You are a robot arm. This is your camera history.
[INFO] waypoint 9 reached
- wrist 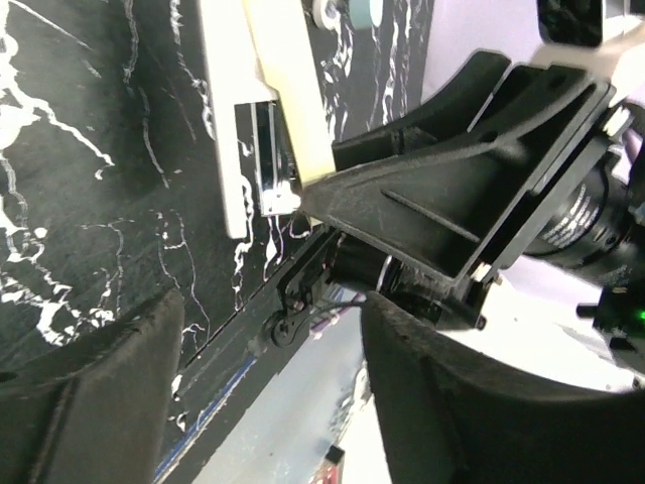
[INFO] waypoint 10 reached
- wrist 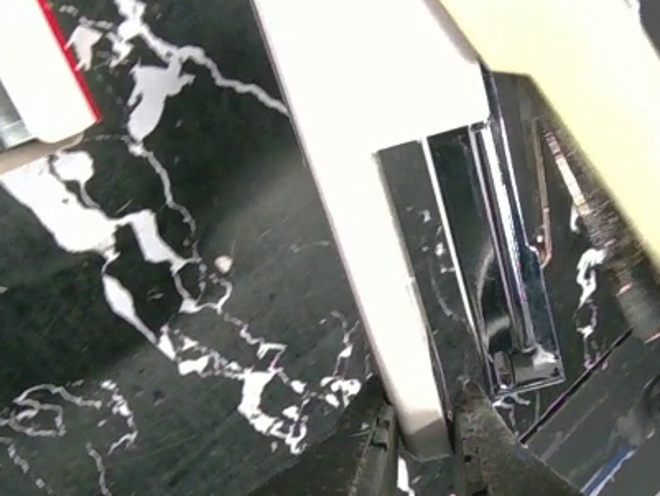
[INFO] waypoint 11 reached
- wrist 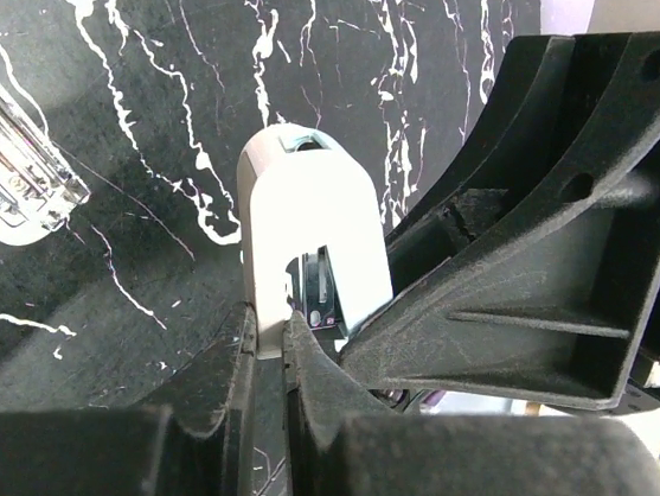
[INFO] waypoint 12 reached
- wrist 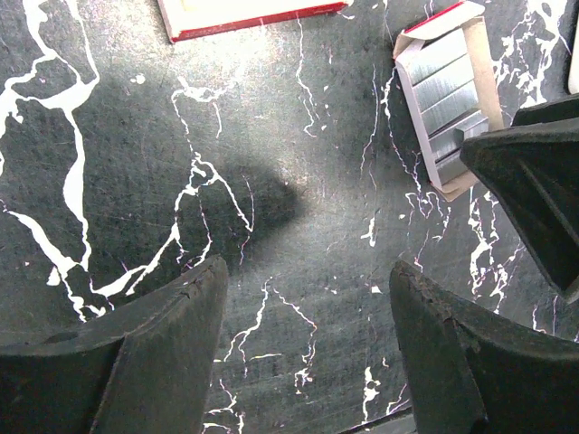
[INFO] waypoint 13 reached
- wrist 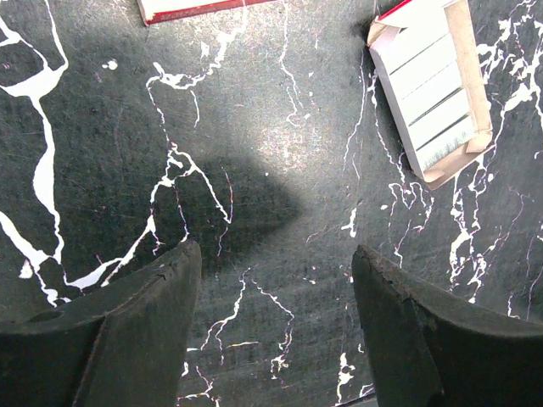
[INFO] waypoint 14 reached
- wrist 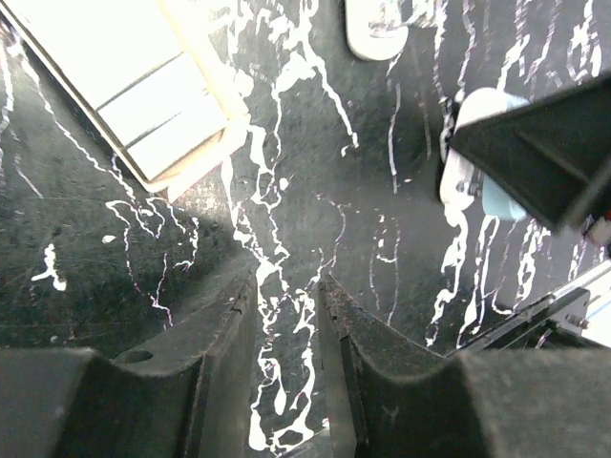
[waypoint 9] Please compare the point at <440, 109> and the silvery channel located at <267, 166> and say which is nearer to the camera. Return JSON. {"estimate": "silvery channel located at <267, 166>"}
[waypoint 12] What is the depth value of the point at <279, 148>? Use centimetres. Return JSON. {"estimate_cm": 17.0}
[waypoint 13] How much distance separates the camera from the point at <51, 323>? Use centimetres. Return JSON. {"estimate_cm": 6.9}
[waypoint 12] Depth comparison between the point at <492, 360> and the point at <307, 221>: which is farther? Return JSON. {"estimate": "point at <307, 221>"}
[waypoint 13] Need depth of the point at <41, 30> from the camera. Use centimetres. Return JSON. {"estimate_cm": 11.5}
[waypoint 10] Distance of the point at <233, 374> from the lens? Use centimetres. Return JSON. {"estimate_cm": 20.1}
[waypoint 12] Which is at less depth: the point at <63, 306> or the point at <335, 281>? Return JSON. {"estimate": "point at <63, 306>"}
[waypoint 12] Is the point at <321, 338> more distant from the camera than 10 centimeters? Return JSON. {"estimate": true}
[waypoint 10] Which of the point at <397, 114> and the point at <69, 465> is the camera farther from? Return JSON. {"estimate": "point at <69, 465>"}
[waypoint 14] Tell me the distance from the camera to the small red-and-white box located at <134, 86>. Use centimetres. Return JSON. {"estimate_cm": 12.5}
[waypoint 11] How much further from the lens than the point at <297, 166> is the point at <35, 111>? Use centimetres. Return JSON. {"estimate_cm": 2.3}
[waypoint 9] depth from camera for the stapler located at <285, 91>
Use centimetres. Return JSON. {"estimate_cm": 17.1}
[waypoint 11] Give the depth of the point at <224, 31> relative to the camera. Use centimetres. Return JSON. {"estimate_cm": 19.3}
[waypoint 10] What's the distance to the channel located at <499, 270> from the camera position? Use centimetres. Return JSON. {"estimate_cm": 11.6}
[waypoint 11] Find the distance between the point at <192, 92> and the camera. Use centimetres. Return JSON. {"estimate_cm": 18.7}
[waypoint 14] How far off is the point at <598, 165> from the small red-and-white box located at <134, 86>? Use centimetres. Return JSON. {"estimate_cm": 17.4}
